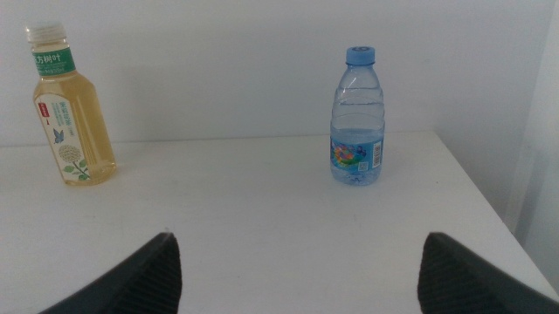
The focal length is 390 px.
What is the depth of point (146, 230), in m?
0.439
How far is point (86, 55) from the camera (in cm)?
60.8
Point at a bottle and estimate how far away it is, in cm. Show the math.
Location: (65, 95)
Opposite edges: (43, 23), (89, 184)
Size in the image = sqrt((89 - 43)^2 + (184 - 23)^2) = 167 px
Real size ≈ 20.7 cm
Depth = focal length * real size / size in the image = 390 * 20.7 / 167 = 48.3 cm
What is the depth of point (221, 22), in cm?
58.0
